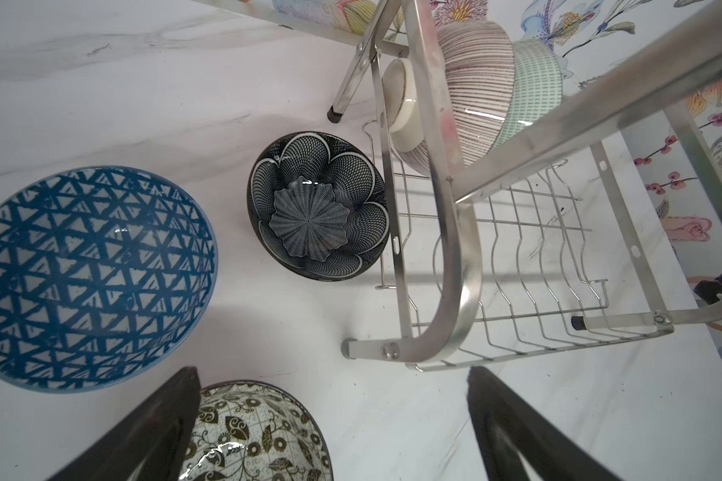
Q: To drag the blue lattice bowl at [86, 271] toward the middle of the image, which side of it do you hold, left or right?
A: Right
Q: Would the dish rack at [529, 206] have to move rightward in the picture to reach its centre?
A: No
